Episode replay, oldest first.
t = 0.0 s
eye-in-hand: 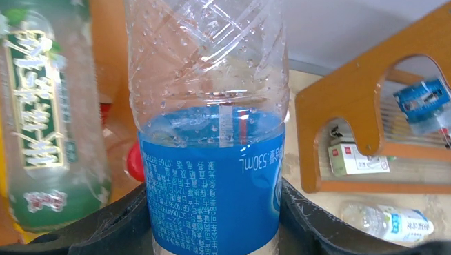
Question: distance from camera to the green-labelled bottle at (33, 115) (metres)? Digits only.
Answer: 0.182

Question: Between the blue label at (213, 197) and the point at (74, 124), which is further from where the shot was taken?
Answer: point at (74, 124)

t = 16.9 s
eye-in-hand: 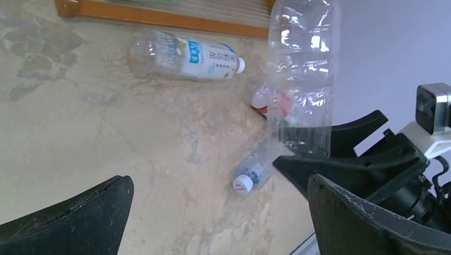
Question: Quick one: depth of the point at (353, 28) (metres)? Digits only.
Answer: 0.634

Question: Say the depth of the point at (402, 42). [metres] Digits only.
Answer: 0.579

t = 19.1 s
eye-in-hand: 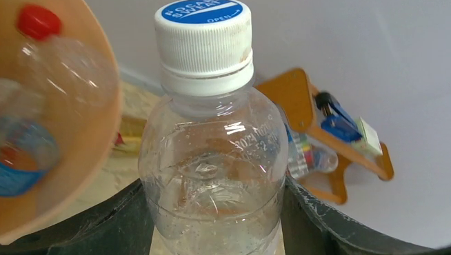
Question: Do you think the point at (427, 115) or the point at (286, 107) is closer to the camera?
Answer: point at (286, 107)

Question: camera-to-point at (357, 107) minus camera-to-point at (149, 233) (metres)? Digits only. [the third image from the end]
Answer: 0.325

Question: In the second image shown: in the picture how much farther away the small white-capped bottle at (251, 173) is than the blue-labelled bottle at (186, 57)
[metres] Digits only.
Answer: 0.080

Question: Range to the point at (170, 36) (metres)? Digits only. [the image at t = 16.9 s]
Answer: 0.413

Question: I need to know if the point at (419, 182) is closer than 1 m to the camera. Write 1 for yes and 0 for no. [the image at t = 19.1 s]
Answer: 1

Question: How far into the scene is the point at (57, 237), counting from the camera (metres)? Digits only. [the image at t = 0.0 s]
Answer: 0.074

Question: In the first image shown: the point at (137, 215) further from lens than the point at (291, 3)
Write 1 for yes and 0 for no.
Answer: 0

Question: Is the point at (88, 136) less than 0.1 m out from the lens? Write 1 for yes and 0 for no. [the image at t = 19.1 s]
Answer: 0

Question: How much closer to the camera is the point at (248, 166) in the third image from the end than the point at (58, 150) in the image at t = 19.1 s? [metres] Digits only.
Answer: 0.154

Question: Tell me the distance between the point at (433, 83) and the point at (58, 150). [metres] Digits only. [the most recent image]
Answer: 0.771

